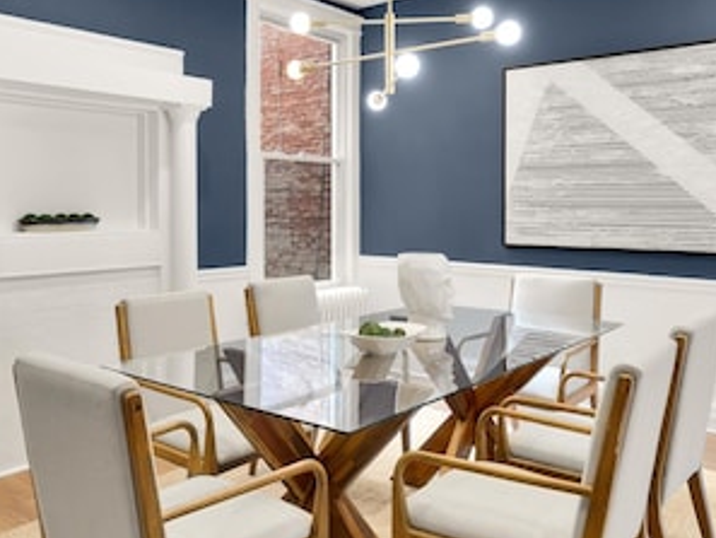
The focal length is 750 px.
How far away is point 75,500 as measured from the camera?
5.35ft

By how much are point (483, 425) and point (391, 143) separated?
3.25 metres

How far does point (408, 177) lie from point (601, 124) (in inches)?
56.9

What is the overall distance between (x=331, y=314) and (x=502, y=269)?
1190 millimetres

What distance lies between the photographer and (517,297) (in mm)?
3846

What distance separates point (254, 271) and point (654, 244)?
2401 mm

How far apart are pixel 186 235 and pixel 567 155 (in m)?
2.34

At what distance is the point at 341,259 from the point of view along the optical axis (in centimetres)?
569

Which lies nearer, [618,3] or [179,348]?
[179,348]

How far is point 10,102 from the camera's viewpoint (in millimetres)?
3499

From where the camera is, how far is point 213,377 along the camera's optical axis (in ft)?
7.48

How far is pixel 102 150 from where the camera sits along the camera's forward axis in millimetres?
3936

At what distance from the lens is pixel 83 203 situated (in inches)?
152

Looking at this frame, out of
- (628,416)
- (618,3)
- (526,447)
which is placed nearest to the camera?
(628,416)

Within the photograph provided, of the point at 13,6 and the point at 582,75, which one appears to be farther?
the point at 582,75

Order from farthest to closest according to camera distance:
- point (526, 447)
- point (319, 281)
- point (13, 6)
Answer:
point (319, 281) → point (13, 6) → point (526, 447)

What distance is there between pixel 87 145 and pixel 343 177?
2.20 meters

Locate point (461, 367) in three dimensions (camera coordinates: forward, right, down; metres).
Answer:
(2.41, 0.32, 0.31)

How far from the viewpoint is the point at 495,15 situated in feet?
16.1

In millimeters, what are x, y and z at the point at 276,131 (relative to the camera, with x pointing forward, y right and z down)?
(5099, -574, -958)

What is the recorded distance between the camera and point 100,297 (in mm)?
3868

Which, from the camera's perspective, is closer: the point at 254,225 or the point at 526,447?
the point at 526,447

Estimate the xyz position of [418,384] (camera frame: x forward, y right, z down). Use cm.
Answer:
(220, 17, 33)
